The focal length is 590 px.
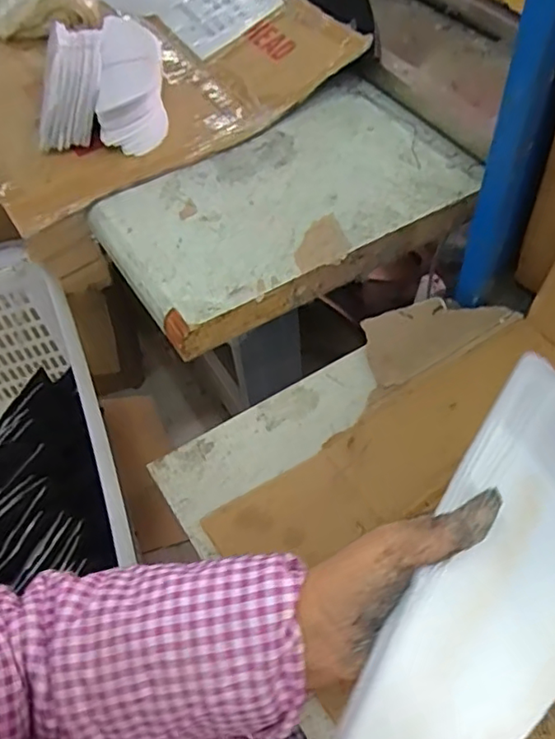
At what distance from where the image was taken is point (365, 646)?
27.2cm

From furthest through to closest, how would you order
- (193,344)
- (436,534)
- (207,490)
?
(193,344)
(207,490)
(436,534)

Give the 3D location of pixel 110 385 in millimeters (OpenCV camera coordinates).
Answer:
(-405, 50, 1465)

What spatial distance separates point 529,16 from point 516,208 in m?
0.159

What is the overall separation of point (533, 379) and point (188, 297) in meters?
0.382

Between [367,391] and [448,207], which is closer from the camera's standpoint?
[367,391]

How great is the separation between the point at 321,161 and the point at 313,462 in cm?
37.8

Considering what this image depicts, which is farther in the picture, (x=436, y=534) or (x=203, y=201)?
(x=203, y=201)

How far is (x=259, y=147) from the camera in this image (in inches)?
29.97

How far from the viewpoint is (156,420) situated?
984 mm

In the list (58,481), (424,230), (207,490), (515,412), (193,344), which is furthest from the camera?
(58,481)

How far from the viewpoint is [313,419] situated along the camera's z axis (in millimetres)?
573

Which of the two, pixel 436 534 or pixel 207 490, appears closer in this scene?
pixel 436 534

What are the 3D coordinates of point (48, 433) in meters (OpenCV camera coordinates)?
(-0.288, 0.086, 0.749)

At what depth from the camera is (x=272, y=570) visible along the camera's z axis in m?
0.296

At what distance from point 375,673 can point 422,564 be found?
0.057 metres

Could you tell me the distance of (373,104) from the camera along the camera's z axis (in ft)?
2.617

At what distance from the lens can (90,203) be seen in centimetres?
71.9

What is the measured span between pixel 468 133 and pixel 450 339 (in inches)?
12.23

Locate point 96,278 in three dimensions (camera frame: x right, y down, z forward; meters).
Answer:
(-0.378, -0.179, 1.301)

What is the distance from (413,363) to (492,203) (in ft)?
0.514

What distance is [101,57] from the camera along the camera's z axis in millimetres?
791

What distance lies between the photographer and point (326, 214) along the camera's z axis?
675 mm
